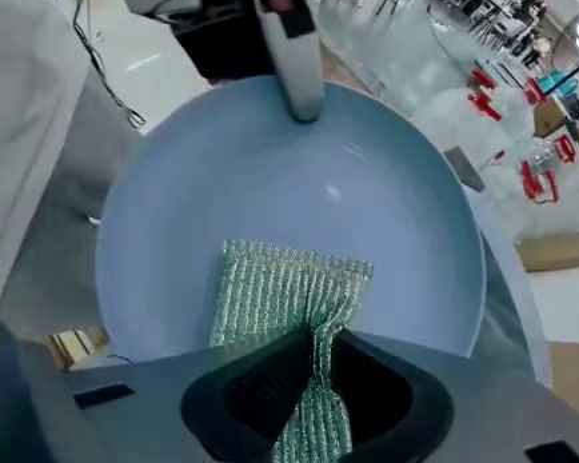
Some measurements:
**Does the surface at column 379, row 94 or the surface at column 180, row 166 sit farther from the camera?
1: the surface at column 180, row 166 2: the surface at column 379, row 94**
2

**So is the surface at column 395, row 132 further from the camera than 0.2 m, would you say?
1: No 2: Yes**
1

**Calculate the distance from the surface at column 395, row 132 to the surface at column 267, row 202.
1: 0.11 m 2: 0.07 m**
1

